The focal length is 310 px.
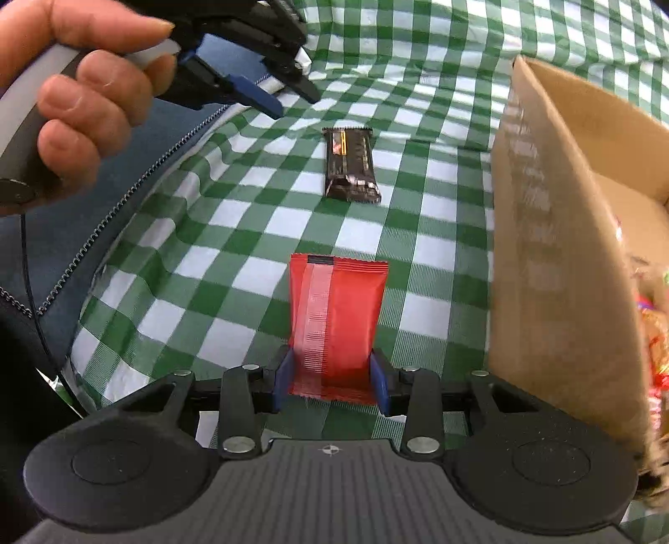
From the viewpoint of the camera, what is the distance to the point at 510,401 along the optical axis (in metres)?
0.07

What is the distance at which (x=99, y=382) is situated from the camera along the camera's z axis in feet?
0.57

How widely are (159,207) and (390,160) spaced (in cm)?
24.0

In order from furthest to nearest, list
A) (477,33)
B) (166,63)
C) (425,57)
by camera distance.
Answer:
(425,57) → (477,33) → (166,63)

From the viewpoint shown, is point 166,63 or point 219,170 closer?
point 166,63

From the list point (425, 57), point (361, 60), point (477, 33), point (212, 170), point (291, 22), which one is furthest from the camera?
point (361, 60)

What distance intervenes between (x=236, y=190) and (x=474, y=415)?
0.29m

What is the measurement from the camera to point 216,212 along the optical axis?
280mm

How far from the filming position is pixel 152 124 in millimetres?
265

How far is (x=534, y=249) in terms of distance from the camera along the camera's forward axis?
14.3 centimetres

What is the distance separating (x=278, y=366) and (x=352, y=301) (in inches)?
1.99

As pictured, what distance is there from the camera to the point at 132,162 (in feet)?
0.84

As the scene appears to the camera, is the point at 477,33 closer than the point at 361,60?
Yes

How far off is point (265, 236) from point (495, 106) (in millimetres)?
407

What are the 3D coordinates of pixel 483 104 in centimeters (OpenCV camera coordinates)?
(23.4, -27.0, 38.5)

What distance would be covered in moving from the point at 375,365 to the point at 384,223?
16.7 cm

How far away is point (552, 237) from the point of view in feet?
0.39

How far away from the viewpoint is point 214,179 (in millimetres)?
310

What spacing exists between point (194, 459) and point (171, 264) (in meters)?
0.23

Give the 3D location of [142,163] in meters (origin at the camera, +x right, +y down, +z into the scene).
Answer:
(-0.197, -0.122, 0.268)

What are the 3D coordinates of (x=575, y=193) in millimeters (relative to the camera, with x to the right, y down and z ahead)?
(104, -37, 99)

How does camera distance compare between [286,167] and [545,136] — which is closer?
[545,136]

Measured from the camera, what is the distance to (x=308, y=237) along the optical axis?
0.842 feet
